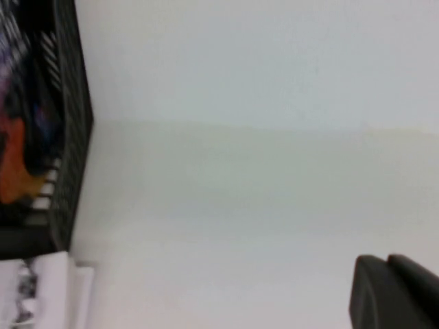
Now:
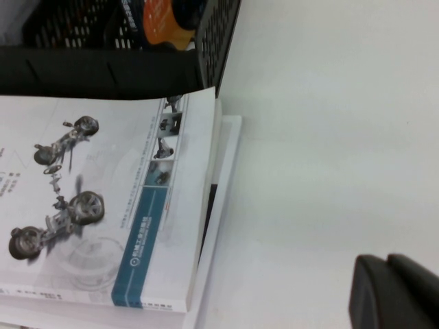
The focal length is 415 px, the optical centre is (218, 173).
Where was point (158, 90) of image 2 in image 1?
[14, 254]
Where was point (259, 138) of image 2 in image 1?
[109, 282]
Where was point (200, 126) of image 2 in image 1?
[55, 288]
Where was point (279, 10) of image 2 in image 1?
[125, 151]
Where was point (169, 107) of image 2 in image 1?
[25, 268]
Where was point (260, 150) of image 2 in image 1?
[111, 293]
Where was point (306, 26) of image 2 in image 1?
[148, 167]
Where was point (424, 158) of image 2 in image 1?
[236, 288]
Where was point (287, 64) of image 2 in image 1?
[133, 205]
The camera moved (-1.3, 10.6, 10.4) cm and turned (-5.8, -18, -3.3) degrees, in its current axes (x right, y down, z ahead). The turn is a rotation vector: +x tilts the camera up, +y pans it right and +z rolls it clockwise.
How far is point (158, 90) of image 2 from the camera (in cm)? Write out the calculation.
In image 1: (14, 254)
Lens distortion: small
With the camera's turn undone = (14, 254) rotated by (5.8, 18, 3.3) degrees = (157, 198)
Disparity in y = 198 - 90 = 108 px
Pixels from centre = 198 - 173 = 25 px
Depth = (focal length * move down - pixels from centre * move ahead) / disparity = (415 * 10.6 - 25 * 10.4) / 108 = (4399 - 260) / 108 = 4139 / 108 = 38.3 cm
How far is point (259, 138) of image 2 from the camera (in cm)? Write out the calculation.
In image 1: (109, 282)
Lens distortion: small
With the camera's turn undone = (109, 282) rotated by (5.8, 18, 3.3) degrees = (238, 233)
Disparity in y = 233 - 138 = 95 px
Pixels from centre = 233 - 173 = 60 px
Depth = (focal length * move down - pixels from centre * move ahead) / disparity = (415 * 10.6 - 60 * 10.4) / 95 = (4399 - 624) / 95 = 3775 / 95 = 39.7 cm
